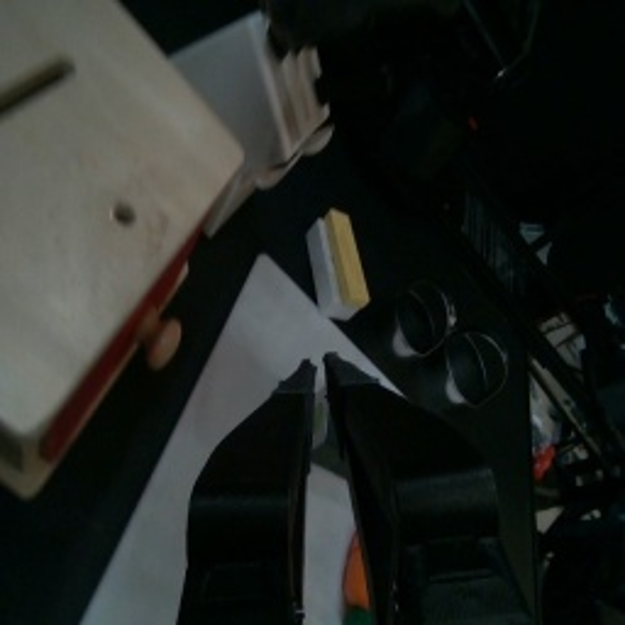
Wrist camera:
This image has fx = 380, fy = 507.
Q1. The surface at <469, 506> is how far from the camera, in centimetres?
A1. 7.1

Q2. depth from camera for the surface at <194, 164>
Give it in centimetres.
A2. 19.3

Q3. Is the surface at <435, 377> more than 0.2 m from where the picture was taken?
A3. Yes.

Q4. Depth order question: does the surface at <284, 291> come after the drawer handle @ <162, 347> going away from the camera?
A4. Yes.

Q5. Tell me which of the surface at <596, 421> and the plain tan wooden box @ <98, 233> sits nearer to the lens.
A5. plain tan wooden box @ <98, 233>

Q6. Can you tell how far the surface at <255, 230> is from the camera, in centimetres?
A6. 35.4

